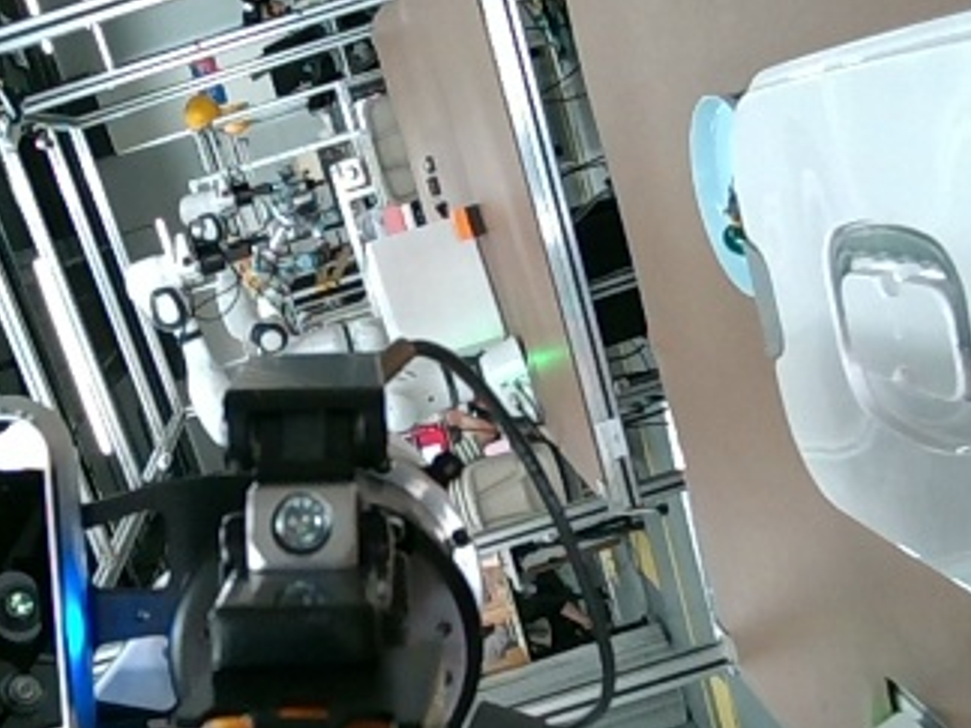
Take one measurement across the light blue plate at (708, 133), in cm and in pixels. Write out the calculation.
Physical size ≈ 17.0 cm
Edge pixels: (707, 97), (726, 272)
Apparent size = sqrt((726 - 707)^2 + (272 - 97)^2) = 176 px
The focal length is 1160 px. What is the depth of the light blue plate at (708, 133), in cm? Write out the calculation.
Distance = focal length * physical size / apparent size = 1160 * 17.0 / 176 = 112.0 cm
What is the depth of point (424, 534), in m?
0.241
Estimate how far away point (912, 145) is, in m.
0.429
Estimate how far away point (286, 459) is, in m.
0.168
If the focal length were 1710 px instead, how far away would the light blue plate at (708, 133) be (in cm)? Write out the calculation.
Distance = focal length * physical size / apparent size = 1710 * 17.0 / 176 = 165.2 cm
